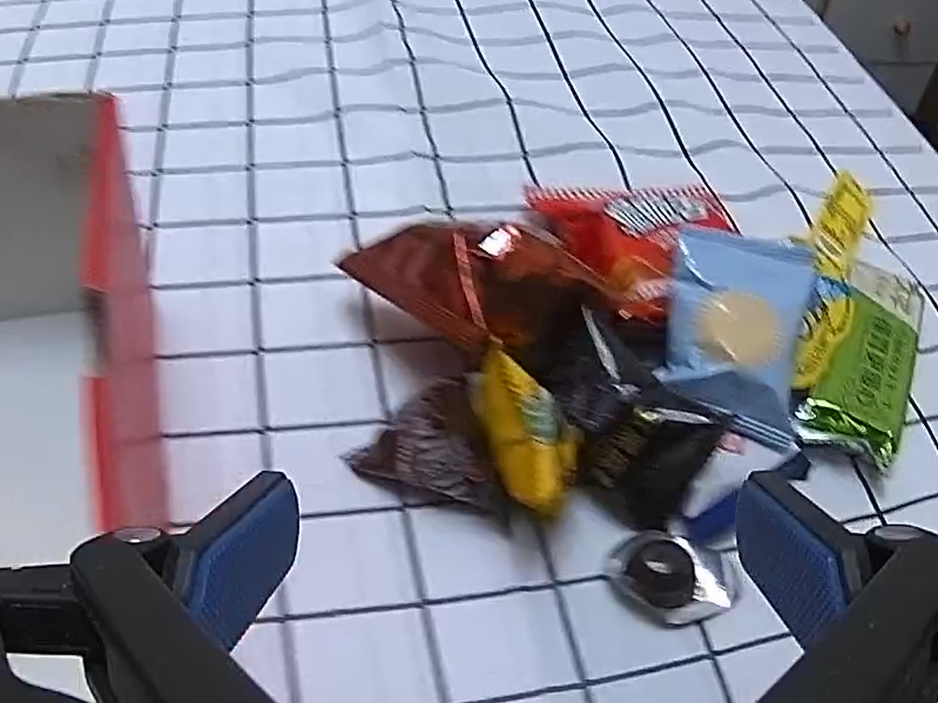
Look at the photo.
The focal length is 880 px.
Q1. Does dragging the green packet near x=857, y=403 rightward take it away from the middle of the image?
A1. Yes

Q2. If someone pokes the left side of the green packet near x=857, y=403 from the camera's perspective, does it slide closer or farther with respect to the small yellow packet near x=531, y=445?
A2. Farther

